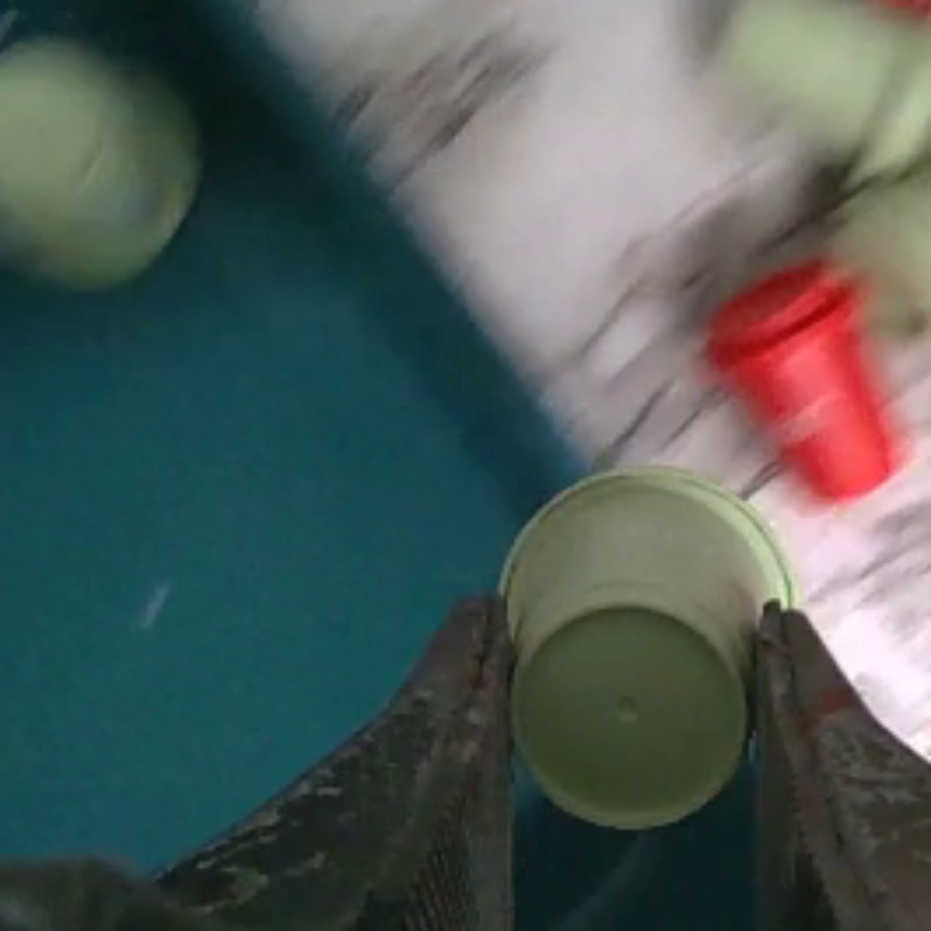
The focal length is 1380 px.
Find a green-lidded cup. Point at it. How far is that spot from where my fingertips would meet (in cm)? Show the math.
Where the fingertips would meet: at (606, 632), depth ≈ 15.0 cm
Green-lidded cup: at (869, 78), depth ≈ 26.5 cm
Forward = object depth - fingertip depth = 26.5 - 15.0 = 11.5 cm
Right of the fingertips ≈ 4.6 cm
Down from the fingertips ≈ -9.3 cm
Straight-line distance = √(forward² + right² + down²) = √(11.5² + 4.6² + (-9.3)²) = 15.5 cm
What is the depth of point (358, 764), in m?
0.096
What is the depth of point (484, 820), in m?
0.087
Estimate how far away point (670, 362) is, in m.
0.291
